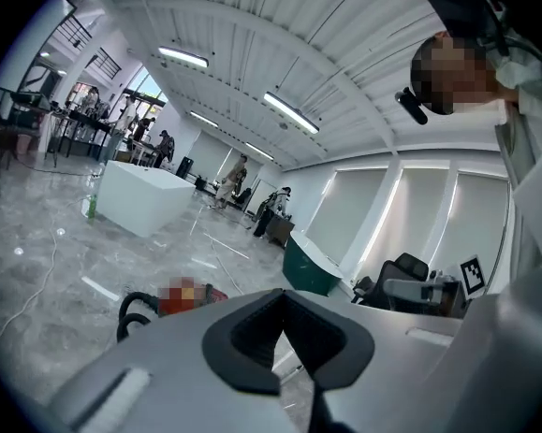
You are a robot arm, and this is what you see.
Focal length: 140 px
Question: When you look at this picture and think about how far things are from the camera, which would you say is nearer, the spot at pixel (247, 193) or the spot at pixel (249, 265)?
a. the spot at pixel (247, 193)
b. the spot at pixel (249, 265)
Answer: b.

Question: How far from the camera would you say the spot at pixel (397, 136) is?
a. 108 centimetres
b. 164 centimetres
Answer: b.

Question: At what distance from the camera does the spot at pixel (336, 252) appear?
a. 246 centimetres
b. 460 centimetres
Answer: a.

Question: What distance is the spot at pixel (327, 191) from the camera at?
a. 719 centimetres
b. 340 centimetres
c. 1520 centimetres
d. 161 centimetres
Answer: b.

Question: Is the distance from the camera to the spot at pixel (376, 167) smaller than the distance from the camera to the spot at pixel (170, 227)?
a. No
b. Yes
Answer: a.

